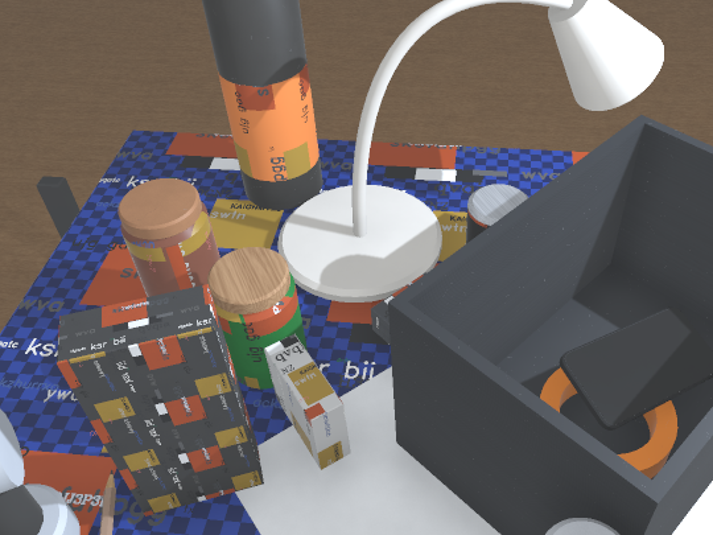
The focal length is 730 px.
Query: How far away does the jar at (168, 235) sit from the point where this was shot?
Result: Its depth is about 24.1 inches.
Query: Find the depth of the box at (163, 396).
Result: About 18.9 inches.
Query: Camera-to-point at (4, 208) range?
Result: Looks like 93.6 inches.
Query: Along the viewing direction, how far away is the point at (50, 238)?
Result: It's roughly 89.0 inches from the lens.
